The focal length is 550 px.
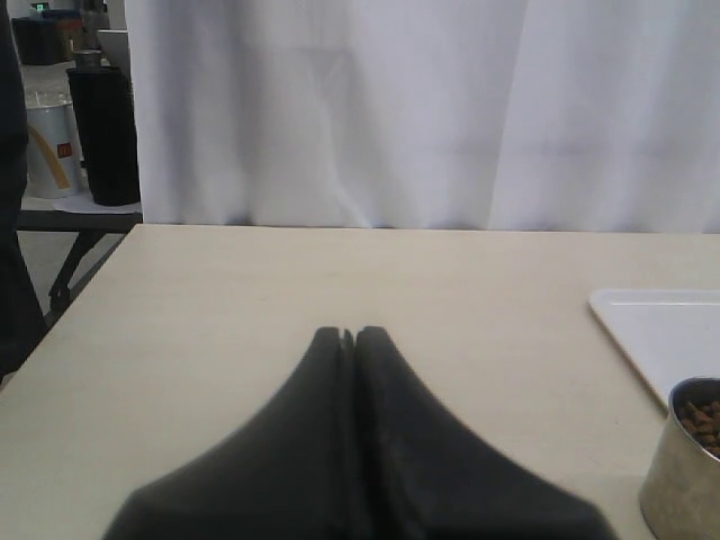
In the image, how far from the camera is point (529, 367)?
47.0 cm

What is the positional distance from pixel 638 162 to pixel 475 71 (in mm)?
240

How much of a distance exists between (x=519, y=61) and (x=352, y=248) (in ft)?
0.91

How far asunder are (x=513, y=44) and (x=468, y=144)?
117 mm

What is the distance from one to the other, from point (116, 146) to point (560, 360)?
0.65m

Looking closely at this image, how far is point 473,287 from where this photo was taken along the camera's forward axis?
1.913 feet

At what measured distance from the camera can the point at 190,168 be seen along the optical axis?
646 mm

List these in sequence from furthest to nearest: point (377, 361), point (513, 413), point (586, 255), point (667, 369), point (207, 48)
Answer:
point (586, 255), point (207, 48), point (667, 369), point (513, 413), point (377, 361)

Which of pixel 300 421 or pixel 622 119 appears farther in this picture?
pixel 622 119

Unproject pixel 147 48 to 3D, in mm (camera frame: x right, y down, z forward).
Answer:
(-218, -204, 580)

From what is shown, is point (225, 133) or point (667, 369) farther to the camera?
point (225, 133)

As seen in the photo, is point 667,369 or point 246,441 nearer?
point 246,441

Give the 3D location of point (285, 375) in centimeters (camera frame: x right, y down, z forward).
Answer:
(-5.8, 10.4, 44.5)

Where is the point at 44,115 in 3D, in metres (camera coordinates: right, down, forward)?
(-0.445, -0.184, 0.795)

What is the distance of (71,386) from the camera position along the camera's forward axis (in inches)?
16.58

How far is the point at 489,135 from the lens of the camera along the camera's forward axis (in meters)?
0.65

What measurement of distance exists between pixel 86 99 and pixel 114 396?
1.662 feet

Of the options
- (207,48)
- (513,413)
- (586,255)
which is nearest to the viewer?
(513,413)

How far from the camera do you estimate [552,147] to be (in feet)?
2.17

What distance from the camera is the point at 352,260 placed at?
24.55 inches

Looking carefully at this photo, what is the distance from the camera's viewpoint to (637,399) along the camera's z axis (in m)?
0.44

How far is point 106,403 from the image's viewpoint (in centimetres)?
40.7

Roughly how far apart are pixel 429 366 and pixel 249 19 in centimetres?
38.9
